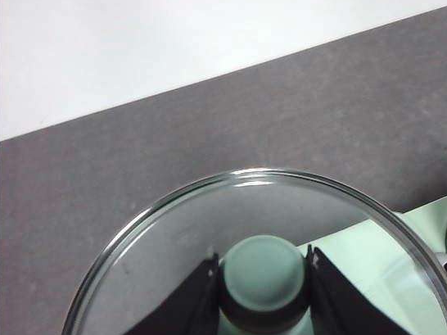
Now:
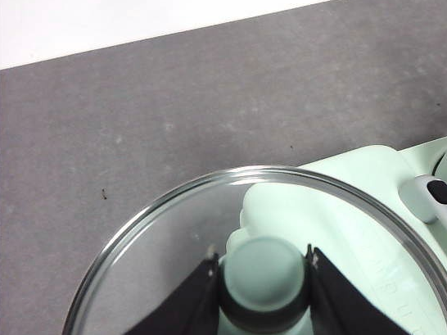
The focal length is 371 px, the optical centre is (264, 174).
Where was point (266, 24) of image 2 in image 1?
[268, 71]
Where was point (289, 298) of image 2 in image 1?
moved
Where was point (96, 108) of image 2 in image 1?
[108, 173]
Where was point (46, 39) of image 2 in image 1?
[55, 106]
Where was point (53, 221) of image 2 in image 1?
hidden
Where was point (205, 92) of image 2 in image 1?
[214, 148]
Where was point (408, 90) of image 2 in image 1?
[414, 134]
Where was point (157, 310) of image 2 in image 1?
on the gripper
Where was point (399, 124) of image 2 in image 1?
[408, 172]
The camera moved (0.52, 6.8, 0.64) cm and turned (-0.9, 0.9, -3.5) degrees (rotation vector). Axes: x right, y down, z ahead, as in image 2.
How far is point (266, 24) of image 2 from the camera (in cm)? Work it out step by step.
In image 1: (268, 71)
Lens distortion: small
Corrected for the turn = (268, 71) rotated by (0.9, -0.9, 3.5) degrees = (269, 65)
Parallax in y = 65 - 24 = 41 px
Pixels from centre = 65 - 174 = -109 px
Depth = (focal length · move down - pixels from centre · move ahead) / parallax = (371 · 6.8 - (-109) · 0.64) / 41 = (2522.8 - (-69.76)) / 41 = 2592.56 / 41 = 63.2 cm
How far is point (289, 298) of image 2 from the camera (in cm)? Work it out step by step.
In image 1: it moved, so can't triangulate
Depth ≈ 10.7 cm
